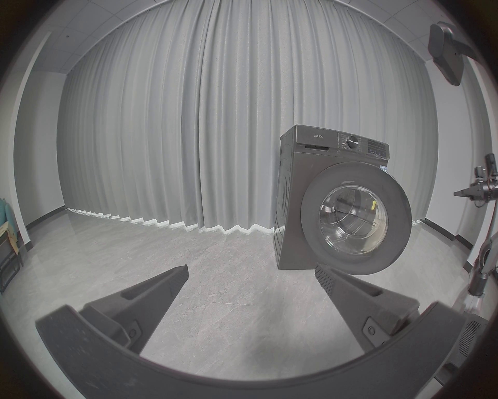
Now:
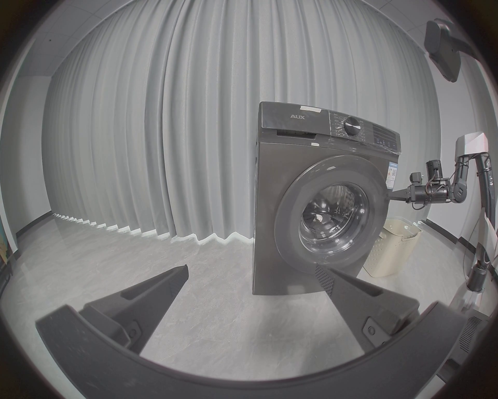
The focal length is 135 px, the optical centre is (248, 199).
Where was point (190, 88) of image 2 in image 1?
[224, 100]
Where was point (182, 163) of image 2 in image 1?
[215, 163]
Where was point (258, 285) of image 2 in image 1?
[284, 259]
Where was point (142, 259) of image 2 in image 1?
[174, 247]
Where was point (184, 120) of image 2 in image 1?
[218, 127]
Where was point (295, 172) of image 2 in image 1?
[315, 172]
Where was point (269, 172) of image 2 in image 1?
[299, 171]
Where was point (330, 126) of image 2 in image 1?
[338, 142]
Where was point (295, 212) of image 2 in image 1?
[315, 198]
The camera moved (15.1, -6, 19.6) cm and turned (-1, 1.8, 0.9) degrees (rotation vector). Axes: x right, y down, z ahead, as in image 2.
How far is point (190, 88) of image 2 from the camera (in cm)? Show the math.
In image 1: (224, 100)
Lens distortion: too large to triangulate
Depth by eye ≈ 68.4 cm
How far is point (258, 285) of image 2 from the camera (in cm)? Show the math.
In image 1: (284, 259)
Lens distortion: too large to triangulate
Depth by eye ≈ 57.0 cm
